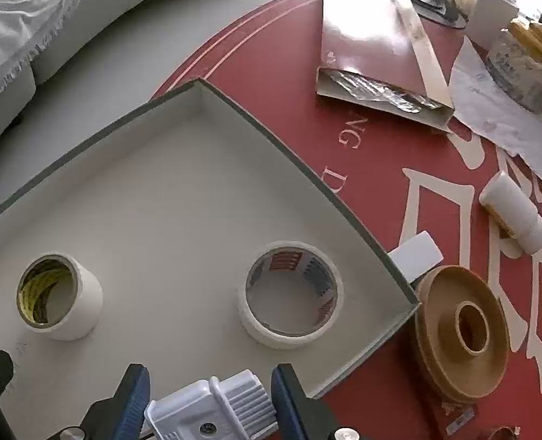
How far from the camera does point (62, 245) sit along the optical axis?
19.5 centimetres

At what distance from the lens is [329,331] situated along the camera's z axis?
0.587ft

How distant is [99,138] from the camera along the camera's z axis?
207 mm

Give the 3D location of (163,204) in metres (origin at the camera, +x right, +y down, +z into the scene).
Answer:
(-0.070, -0.011, 0.213)

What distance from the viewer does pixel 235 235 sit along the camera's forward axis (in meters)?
0.205

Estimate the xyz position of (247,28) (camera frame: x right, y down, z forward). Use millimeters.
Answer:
(-16, -216, 330)

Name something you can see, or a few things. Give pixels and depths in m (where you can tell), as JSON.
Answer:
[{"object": "printed core", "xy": [290, 295], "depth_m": 0.188}, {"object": "white electric plug", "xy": [207, 422], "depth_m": 0.094}, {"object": "yellow core", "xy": [59, 304]}, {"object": "white bottle", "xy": [513, 212]}, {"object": "red flat box", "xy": [375, 46], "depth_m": 0.291}, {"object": "tan wooden spool", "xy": [462, 331]}]

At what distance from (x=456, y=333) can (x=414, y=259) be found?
55 millimetres

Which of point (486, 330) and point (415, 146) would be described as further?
point (415, 146)

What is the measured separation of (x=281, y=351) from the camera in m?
0.172

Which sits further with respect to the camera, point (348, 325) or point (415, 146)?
point (415, 146)

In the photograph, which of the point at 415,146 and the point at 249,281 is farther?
the point at 415,146

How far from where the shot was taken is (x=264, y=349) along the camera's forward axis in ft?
0.567

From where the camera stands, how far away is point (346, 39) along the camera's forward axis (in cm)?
29.2

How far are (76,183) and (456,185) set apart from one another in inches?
11.58

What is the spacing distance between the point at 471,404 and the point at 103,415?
205 millimetres

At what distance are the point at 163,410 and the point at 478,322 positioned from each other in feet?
0.618

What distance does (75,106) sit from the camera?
87.9 centimetres
